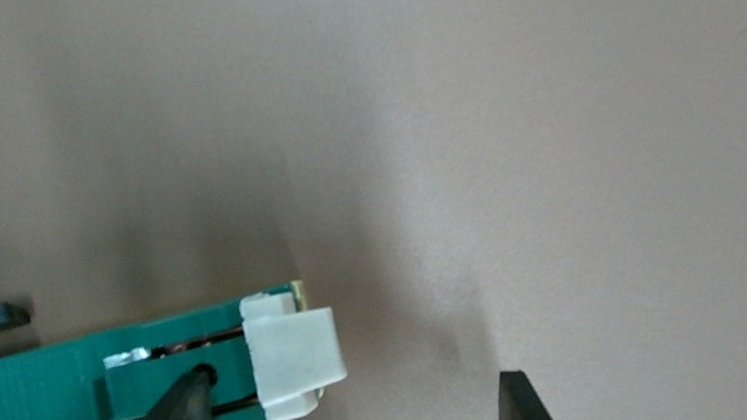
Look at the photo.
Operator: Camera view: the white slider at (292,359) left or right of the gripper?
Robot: left
